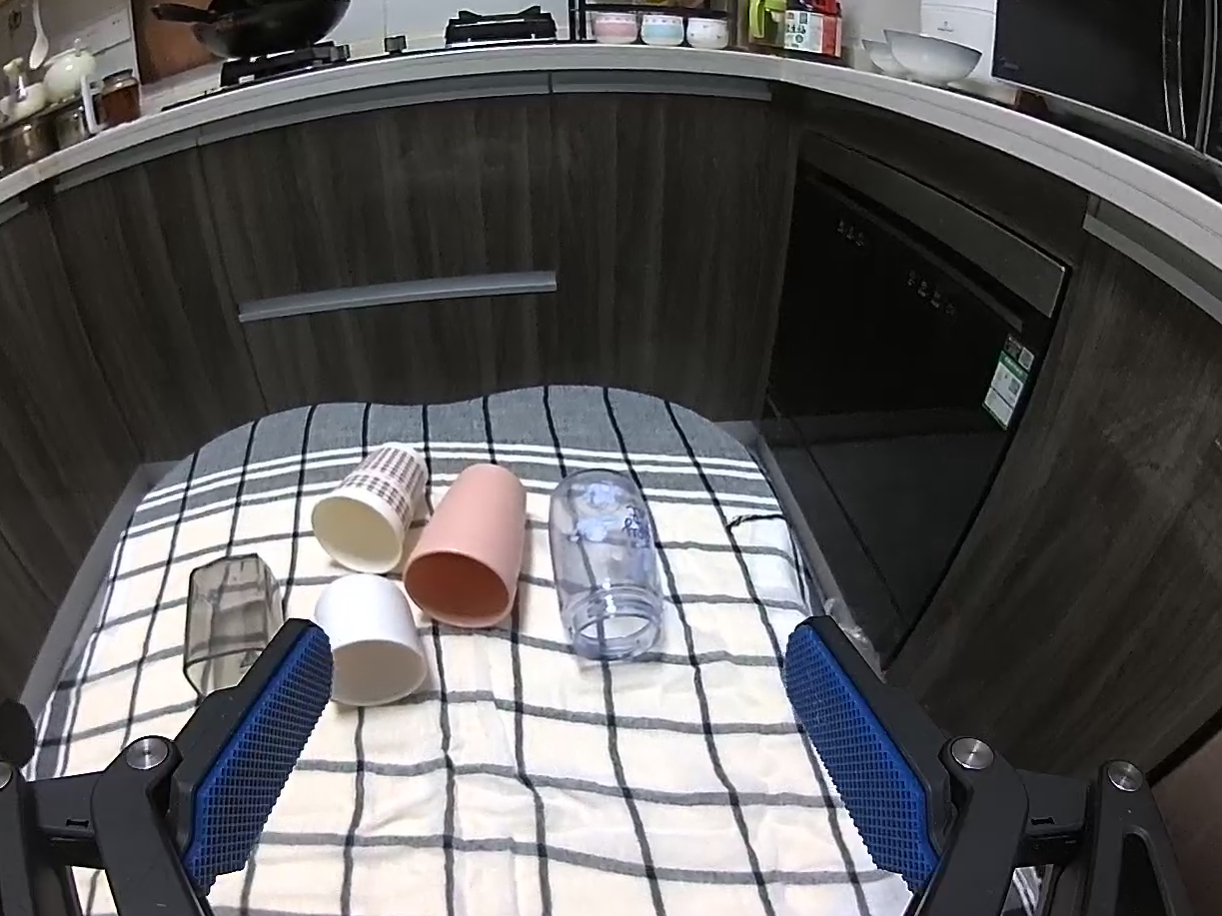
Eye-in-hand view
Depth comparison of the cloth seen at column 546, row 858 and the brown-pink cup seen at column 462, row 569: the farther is the brown-pink cup.
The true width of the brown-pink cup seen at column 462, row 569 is 68 millimeters.
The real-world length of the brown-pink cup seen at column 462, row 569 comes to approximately 119 millimeters.
